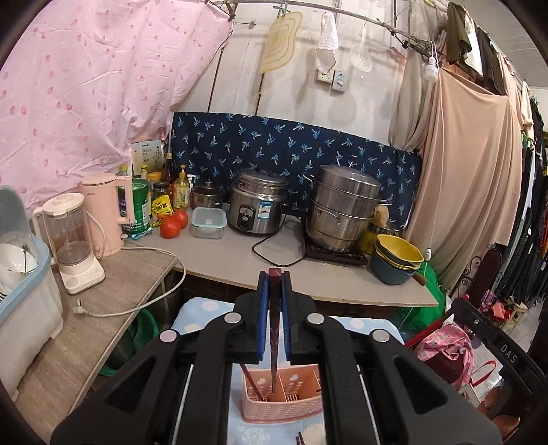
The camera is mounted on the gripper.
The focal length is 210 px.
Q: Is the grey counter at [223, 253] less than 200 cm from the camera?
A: Yes.
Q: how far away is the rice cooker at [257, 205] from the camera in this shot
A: 85.3 cm.
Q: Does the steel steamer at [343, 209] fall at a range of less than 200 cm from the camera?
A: Yes.
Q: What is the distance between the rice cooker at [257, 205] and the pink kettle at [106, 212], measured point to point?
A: 57.0 cm.
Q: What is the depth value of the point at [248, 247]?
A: 83.2 cm.
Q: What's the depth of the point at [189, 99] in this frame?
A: 103.9 cm.
